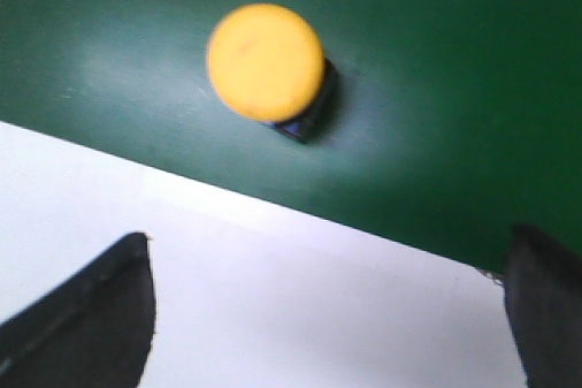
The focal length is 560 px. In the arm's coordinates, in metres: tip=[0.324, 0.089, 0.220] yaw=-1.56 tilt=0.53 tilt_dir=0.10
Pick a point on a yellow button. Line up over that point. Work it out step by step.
Yellow button: pixel (263, 53)
Spot straight below the gripper: (360, 235)
Offset right in the picture ≈ -0.023 m
Offset up in the picture ≈ 0.059 m
Picture right, in the arm's axes = (cos(yaw), sin(yaw)) = (cos(-1.56), sin(-1.56)) = (0.011, -1.000)
Picture up, in the arm's axes = (-sin(yaw), cos(yaw)) = (1.000, 0.011)
Move = offset right × picture right + offset up × picture up = -0.023 × (0.011, -1.000) + 0.059 × (1.000, 0.011) = (0.059, 0.024) m
Goal = tip + move = (0.324, 0.089) + (0.059, 0.024) = (0.383, 0.113) m
Length of the move = √(0.059² + 0.024²) = 0.064 m
Already lined up (within 0.02 m)? 0.064 ≥ 0.02, so no
